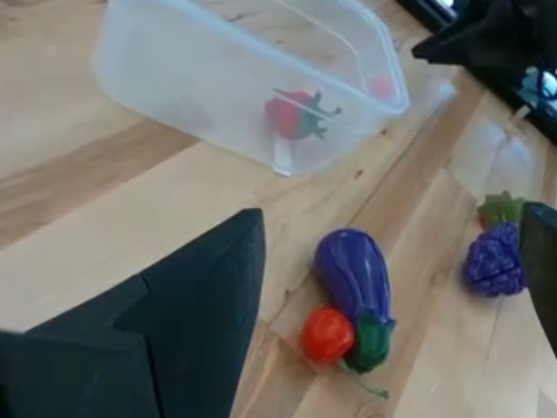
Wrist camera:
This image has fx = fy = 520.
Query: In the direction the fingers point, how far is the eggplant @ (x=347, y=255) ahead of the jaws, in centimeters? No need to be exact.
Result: Approx. 15 cm
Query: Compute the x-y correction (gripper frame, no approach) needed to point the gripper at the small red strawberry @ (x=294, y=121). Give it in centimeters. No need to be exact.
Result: Left: 4 cm, down: 4 cm
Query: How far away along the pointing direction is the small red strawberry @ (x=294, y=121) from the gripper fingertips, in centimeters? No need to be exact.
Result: Approx. 18 cm
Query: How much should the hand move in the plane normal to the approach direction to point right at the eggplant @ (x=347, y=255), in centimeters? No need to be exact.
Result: Left: 1 cm, down: 10 cm
